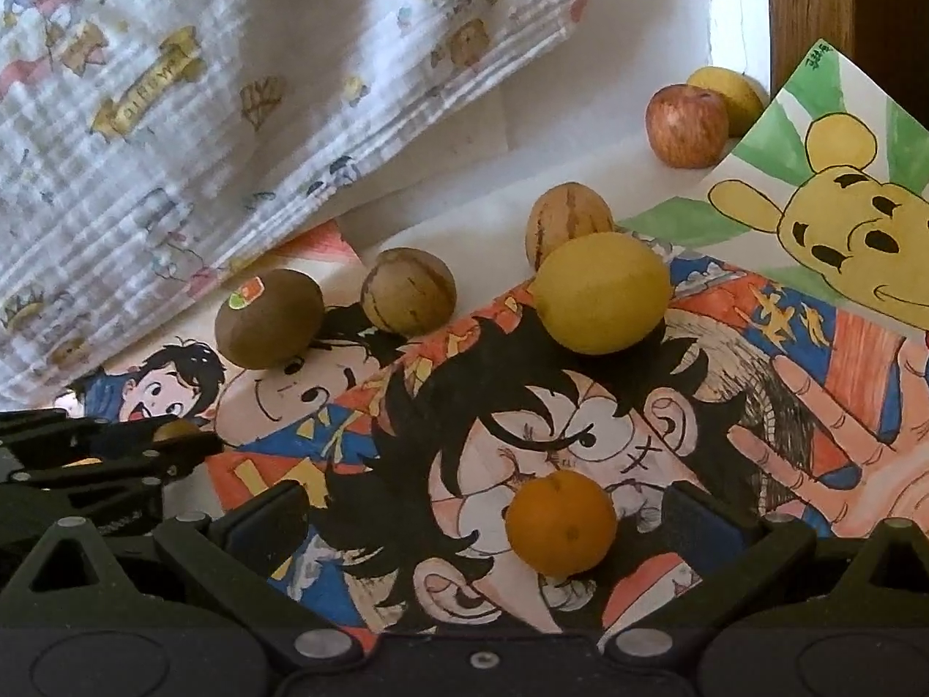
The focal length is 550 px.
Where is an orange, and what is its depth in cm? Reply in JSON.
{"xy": [560, 523], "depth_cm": 17.2}
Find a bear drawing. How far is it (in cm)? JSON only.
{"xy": [875, 230], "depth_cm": 27.8}
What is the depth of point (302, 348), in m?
0.29
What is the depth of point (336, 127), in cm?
29.5
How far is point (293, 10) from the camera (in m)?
0.24
